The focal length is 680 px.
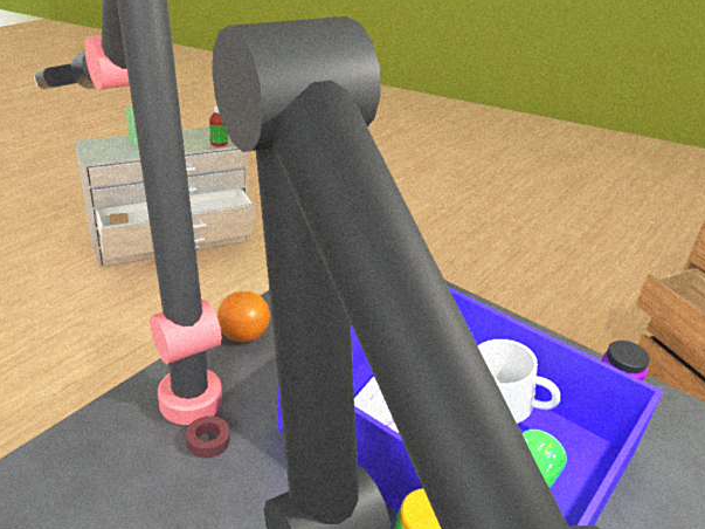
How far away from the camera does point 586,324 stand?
2.489 meters

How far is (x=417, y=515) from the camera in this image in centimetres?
68.5

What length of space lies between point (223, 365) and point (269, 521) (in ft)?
1.279

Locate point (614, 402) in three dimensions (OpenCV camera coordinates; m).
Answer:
(0.357, 0.188, 0.929)

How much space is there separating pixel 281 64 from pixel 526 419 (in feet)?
2.315

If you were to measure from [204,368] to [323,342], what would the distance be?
404mm

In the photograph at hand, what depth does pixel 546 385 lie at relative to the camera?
902mm

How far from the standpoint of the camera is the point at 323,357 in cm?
56.1

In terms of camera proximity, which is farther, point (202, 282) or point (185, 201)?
point (202, 282)

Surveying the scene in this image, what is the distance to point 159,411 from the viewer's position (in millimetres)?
945

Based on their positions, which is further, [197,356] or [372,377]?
[372,377]

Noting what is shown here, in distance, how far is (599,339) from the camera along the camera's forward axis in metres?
2.421

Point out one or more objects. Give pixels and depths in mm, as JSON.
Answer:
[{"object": "jar", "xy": [417, 526], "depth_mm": 675}]

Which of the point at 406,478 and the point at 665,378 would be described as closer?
the point at 406,478

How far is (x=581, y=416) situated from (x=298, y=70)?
71.8 cm

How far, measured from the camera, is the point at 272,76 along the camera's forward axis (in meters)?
0.450

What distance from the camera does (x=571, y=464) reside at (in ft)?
3.026

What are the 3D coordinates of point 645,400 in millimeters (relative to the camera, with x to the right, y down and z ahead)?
(387, 180, 897)
